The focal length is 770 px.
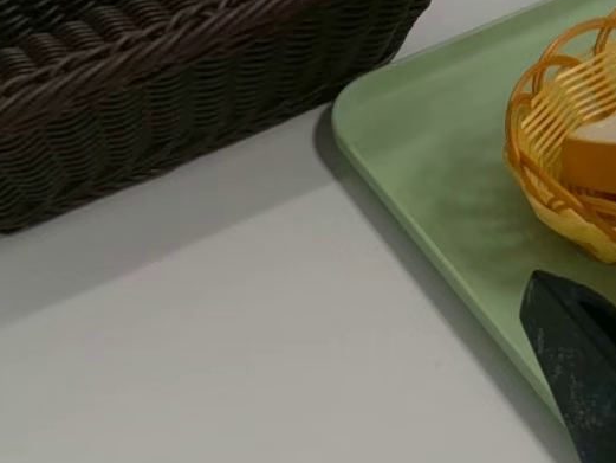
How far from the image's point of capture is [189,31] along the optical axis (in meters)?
0.287

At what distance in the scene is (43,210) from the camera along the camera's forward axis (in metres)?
0.347

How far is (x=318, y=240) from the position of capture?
348 millimetres

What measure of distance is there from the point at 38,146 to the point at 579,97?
22.5 centimetres

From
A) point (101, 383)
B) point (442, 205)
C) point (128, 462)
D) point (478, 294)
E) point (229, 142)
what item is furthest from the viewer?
point (229, 142)

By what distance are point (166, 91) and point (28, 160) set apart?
0.208 feet

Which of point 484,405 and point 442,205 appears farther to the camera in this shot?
point 442,205

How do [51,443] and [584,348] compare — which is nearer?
[584,348]

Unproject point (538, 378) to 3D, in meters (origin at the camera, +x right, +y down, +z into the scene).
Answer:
(0.082, 0.054, 0.290)

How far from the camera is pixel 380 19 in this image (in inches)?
14.22

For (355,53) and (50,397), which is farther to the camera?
(355,53)

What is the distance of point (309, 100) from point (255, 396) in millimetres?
161

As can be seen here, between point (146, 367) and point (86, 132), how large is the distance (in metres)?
0.100

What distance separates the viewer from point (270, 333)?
0.317 m

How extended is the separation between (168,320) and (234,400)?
0.049 meters

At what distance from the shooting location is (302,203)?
36.3 cm

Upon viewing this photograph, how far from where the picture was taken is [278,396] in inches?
11.75

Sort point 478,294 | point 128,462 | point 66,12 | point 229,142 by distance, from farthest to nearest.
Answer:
1. point 66,12
2. point 229,142
3. point 478,294
4. point 128,462

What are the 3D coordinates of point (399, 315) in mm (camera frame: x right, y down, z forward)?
(36, 35, 323)

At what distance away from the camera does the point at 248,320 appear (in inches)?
12.67

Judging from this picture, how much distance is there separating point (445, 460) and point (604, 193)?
5.04 inches

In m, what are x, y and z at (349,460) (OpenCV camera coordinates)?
(0.015, 0.085, 0.282)

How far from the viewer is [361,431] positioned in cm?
28.9
